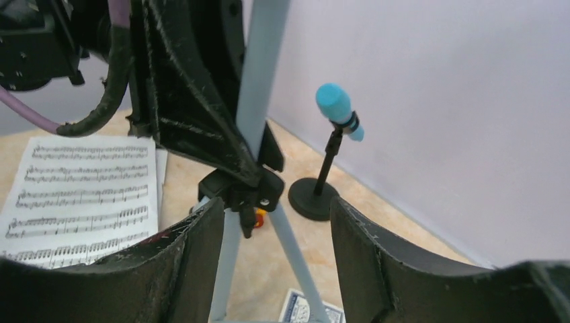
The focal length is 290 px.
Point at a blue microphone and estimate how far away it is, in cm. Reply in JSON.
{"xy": [333, 99], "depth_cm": 39.2}
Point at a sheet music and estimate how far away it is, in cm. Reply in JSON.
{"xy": [80, 211], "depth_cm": 45.2}
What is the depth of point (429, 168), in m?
0.600
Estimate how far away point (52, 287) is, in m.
0.042
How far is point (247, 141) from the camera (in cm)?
18.9
